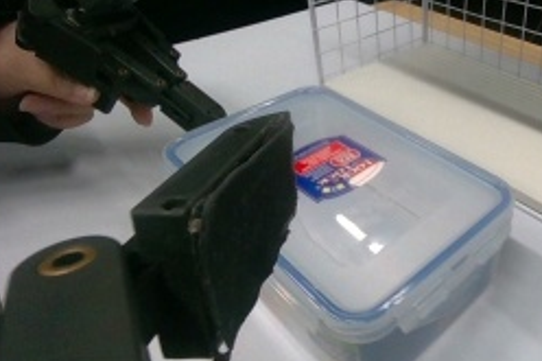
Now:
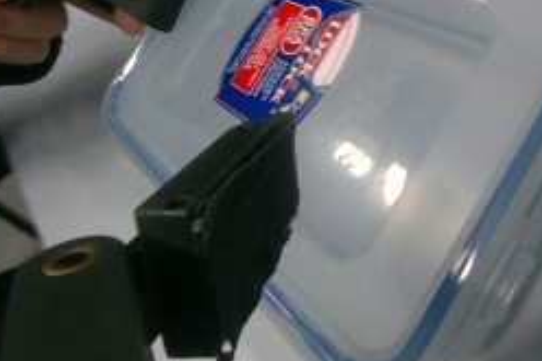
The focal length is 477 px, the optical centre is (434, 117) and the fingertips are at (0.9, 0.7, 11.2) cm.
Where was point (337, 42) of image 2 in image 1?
[367, 170]
